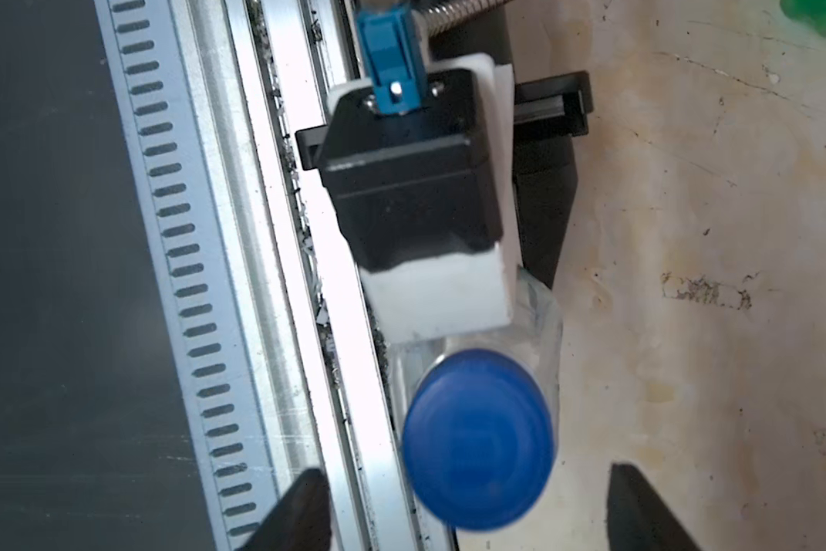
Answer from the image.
Query: If every pixel's x is replaced by image width minus x, does the blue cap located at (477, 444) then sit to the left or right of the slotted metal rail located at (173, 235)?
Result: left
Query: If this scene were split into depth-ordered layers for compositing, would the layer for the slotted metal rail located at (173, 235) sit above the layer for the blue cap located at (477, 444)?
Result: no
Query: Does the blue cap located at (477, 444) miss out on being the more distant of it and the slotted metal rail located at (173, 235) from the lens?
Result: yes
Query: In the camera view, does sliding the blue cap located at (477, 444) away from the slotted metal rail located at (173, 235) mean moving it right or left?
Result: right
Query: Suppose the photo is turned upside down. Does the blue cap located at (477, 444) end up nearer the bottom than the slotted metal rail located at (173, 235)?
Result: no
